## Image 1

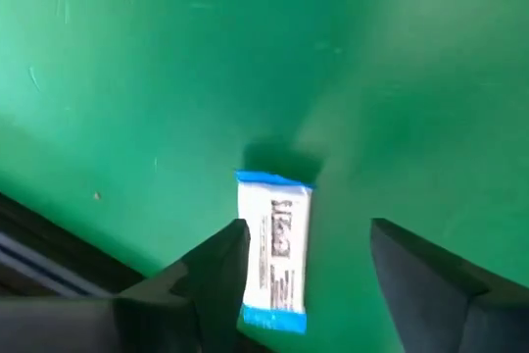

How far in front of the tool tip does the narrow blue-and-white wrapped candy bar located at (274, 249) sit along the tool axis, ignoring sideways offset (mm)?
about 26 millimeters

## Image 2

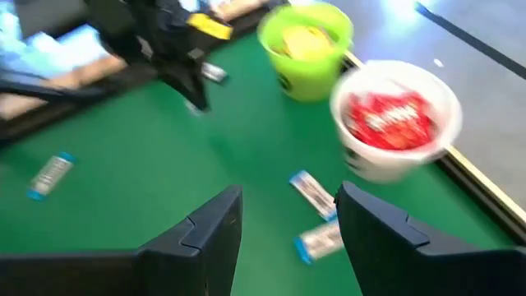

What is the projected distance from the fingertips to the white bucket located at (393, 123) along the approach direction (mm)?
about 226 millimeters

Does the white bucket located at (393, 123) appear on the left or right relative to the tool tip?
right

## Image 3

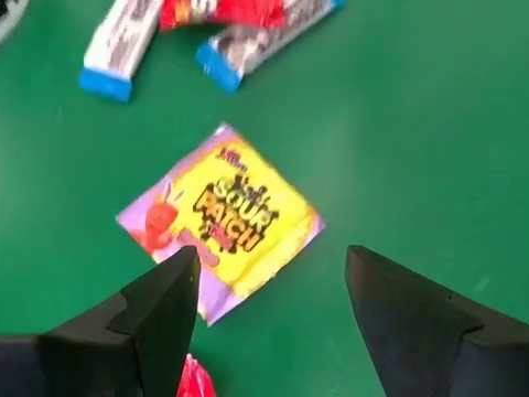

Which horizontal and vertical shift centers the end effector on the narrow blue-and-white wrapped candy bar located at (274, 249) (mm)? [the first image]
15 millimeters to the left and 22 millimeters down

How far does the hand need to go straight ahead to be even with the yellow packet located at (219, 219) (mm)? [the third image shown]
about 73 millimeters

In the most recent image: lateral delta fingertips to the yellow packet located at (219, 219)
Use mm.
23 millimeters to the left

